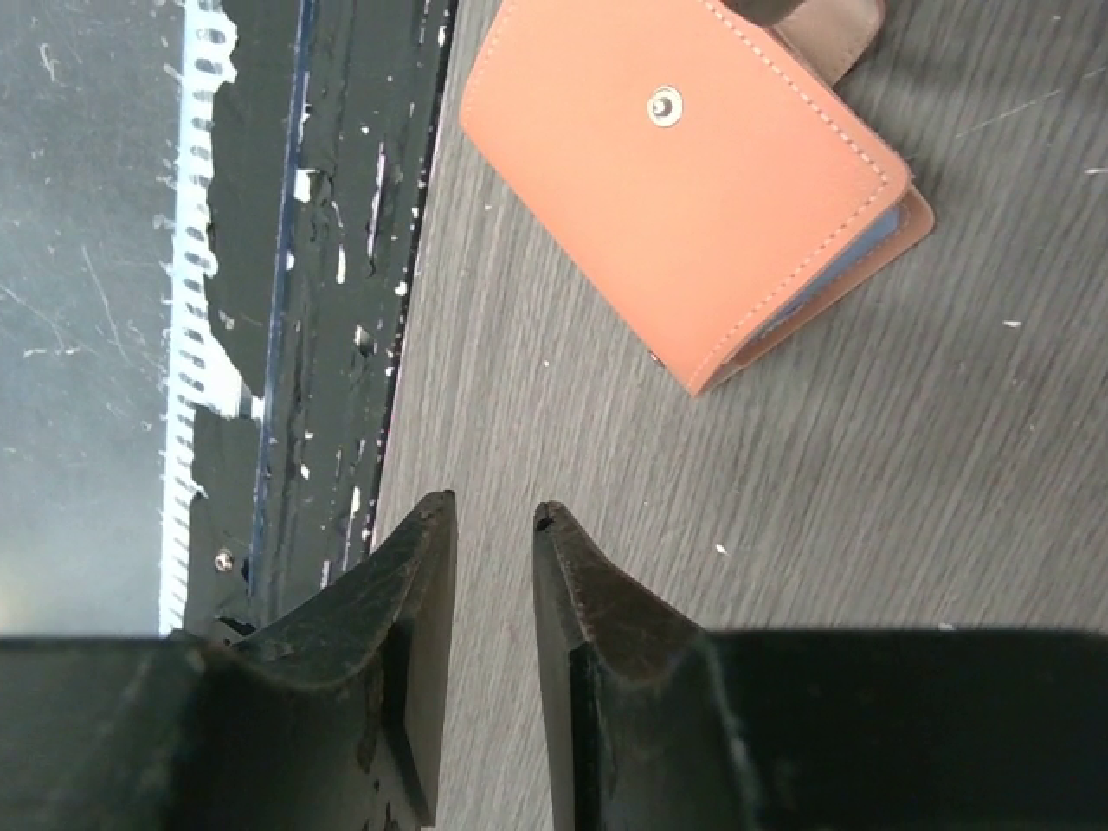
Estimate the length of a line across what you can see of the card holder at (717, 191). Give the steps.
Physical size ≈ 7.3 cm
Edges: (562, 248), (790, 53)
Size in the image = √((790 − 562)² + (248 − 53)²) = 300 px
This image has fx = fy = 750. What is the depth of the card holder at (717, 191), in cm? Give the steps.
Depth = focal length × physical size / size in the image = 750 × 7.3 / 300 = 18.2 cm
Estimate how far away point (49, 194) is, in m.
0.363
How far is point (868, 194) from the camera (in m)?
0.148
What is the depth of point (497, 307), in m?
0.245
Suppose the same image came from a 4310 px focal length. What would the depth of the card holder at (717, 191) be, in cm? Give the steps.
Depth = focal length × physical size / size in the image = 4310 × 7.3 / 300 = 104.9 cm
